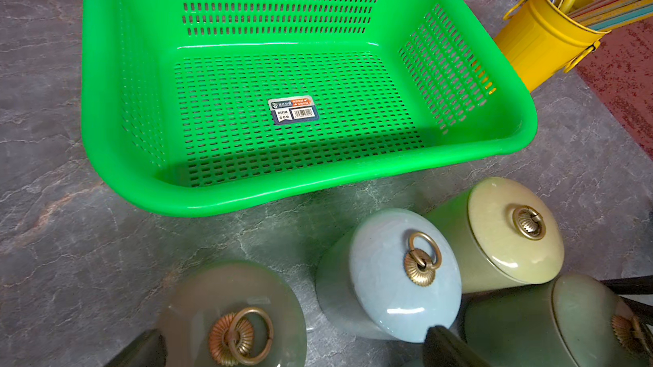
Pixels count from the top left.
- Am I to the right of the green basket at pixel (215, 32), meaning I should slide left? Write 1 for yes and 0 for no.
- 1
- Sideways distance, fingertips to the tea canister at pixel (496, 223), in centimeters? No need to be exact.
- Right by 15 centimeters
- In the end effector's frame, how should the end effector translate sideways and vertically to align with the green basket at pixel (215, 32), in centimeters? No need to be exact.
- Left by 9 centimeters; up by 10 centimeters
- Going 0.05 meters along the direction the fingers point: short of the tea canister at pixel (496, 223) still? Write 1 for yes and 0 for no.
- 1
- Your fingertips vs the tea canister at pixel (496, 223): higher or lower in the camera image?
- Lower
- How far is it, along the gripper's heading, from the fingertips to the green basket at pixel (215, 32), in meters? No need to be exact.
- About 0.30 meters
